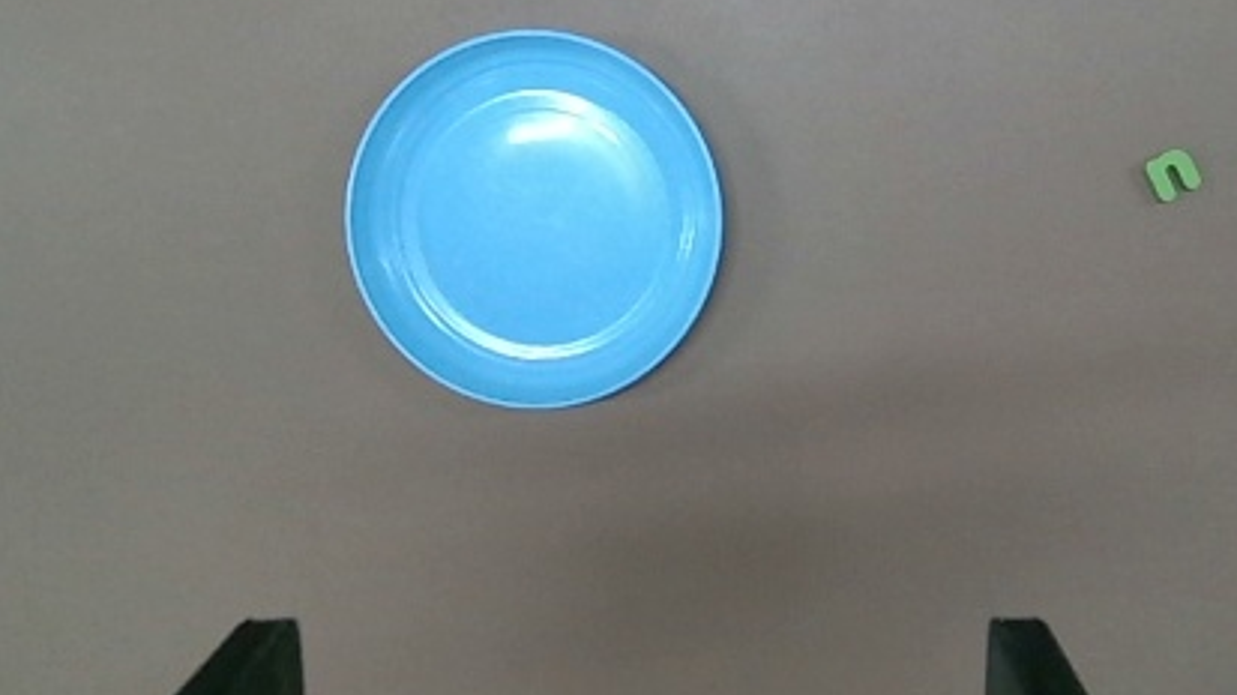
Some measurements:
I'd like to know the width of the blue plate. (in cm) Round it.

~20 cm

